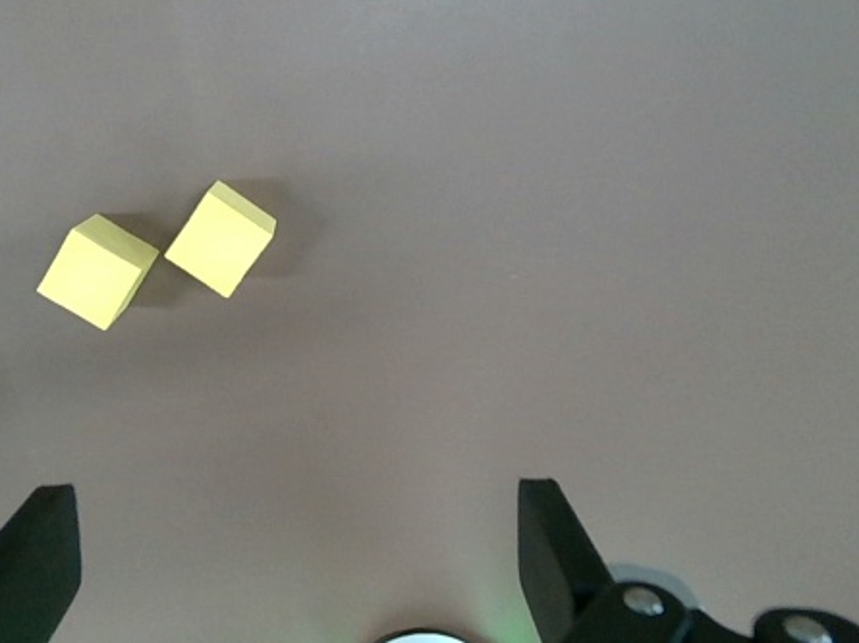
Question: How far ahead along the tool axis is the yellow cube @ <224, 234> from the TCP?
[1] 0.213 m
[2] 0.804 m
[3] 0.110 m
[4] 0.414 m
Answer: [4] 0.414 m

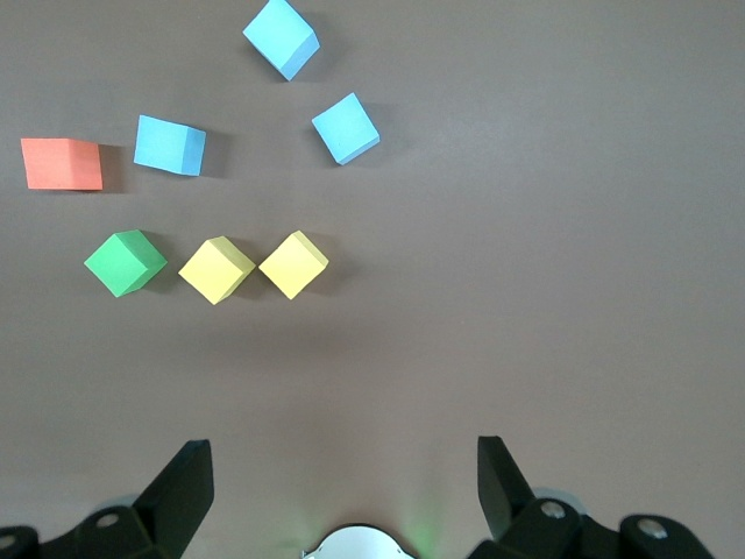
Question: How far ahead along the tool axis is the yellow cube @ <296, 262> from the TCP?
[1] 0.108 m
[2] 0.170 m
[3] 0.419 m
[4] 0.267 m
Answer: [3] 0.419 m

